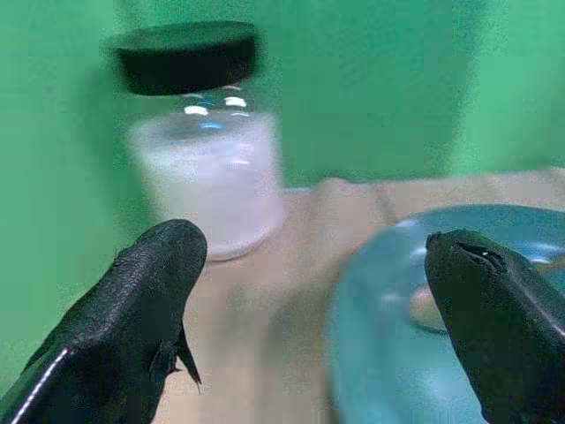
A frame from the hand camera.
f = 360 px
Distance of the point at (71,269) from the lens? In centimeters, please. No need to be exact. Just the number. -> 20
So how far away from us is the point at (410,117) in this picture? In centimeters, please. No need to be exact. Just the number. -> 30
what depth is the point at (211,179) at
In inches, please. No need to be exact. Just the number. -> 8
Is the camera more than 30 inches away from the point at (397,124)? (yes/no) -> no
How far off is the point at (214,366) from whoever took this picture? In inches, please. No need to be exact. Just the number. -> 8
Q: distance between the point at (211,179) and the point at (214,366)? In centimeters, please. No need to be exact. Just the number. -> 11
